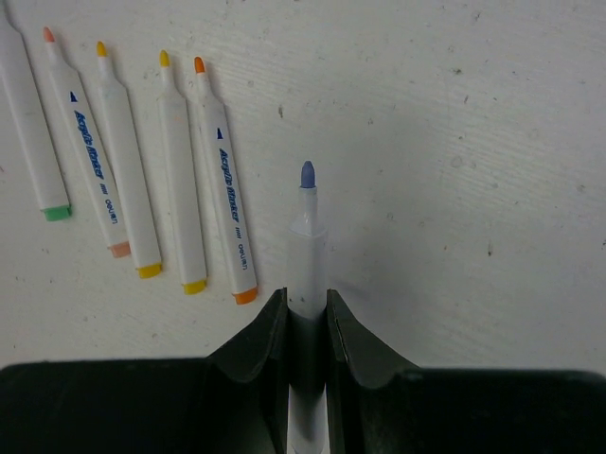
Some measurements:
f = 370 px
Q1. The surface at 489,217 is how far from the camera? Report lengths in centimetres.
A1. 15.3cm.

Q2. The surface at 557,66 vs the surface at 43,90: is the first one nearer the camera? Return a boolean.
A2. True

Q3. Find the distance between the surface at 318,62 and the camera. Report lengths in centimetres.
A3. 15.4cm.

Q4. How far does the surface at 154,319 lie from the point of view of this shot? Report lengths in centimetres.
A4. 20.0cm.

